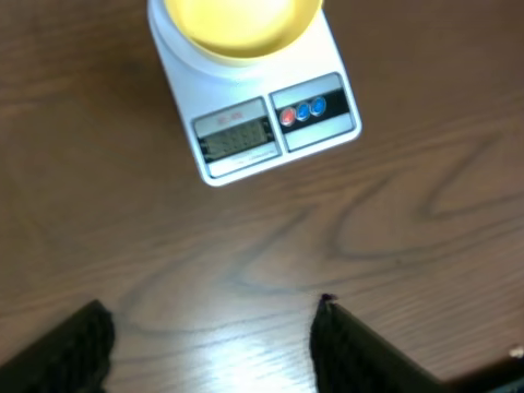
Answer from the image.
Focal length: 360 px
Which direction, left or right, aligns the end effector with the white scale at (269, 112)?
right
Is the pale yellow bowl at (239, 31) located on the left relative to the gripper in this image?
Nope
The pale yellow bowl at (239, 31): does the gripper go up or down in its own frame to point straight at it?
up
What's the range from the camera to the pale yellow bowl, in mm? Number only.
294
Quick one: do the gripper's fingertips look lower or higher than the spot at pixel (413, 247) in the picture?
Lower
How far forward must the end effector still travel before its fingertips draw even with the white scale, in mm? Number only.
244
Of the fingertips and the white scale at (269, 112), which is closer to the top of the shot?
The white scale at (269, 112)
